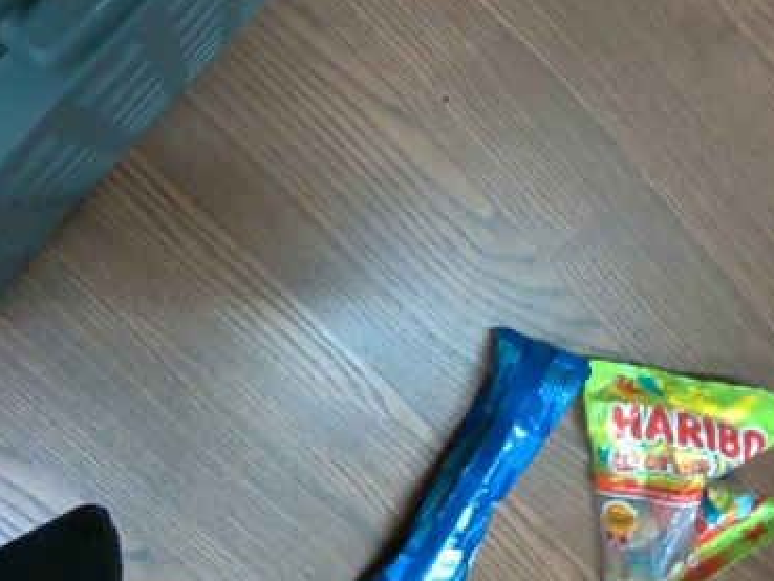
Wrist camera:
Along the line the hand is pointing, how far ahead of the fingertips does the blue packet seen at [538, 376] lie (cm)? Roughly is fine.
Roughly 26 centimetres ahead of the tips.

right shift needed to reach the blue packet seen at [538, 376]?
Yes.

